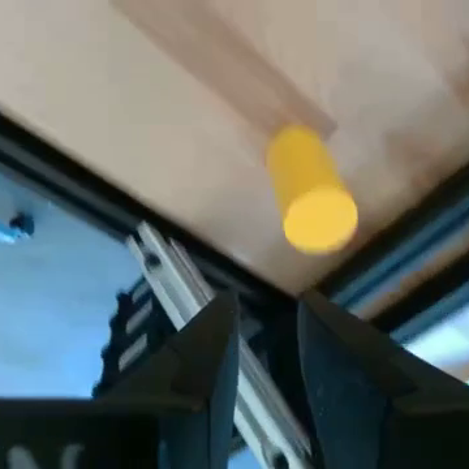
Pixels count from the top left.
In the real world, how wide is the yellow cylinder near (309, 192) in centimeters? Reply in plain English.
It's about 2.7 cm across.
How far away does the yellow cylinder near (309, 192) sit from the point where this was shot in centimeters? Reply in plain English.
Depth: 16.1 cm.
